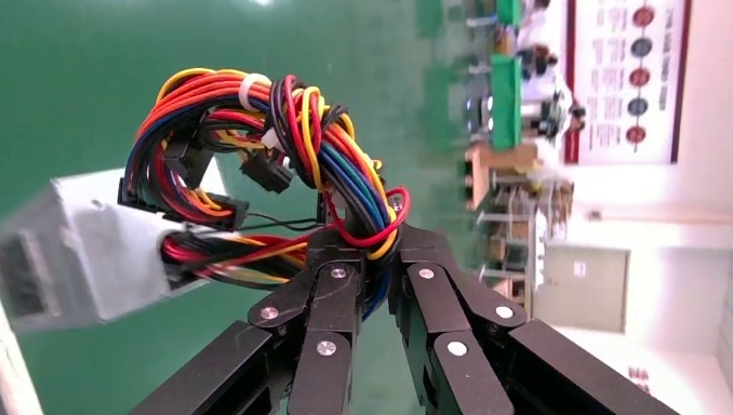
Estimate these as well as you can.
Input: Please give distance of the spot at pixel column 654, row 44 from the spot at pixel column 656, row 165. (in meters) Digits only.
Output: 1.3
Input: Would you say the spot at pixel column 701, row 192 sits under 3 m away from the camera? Reply YES or NO.
Output: NO
Input: Give me the direct distance from the spot at pixel column 701, row 192 to the spot at pixel column 701, row 325. (in meters) Digits only.
Output: 1.4
Input: Estimate how far from the lens the spot at pixel column 656, row 165 is. (in meters) Digits only.
Output: 5.2
Input: Taking depth into account, what's the distance between the spot at pixel column 666, row 191 and the spot at pixel column 571, row 265? (in meters) Digits only.
Output: 1.2
Input: please estimate depth for the spot at pixel column 701, row 325
(in meters) Digits only.
Output: 5.1
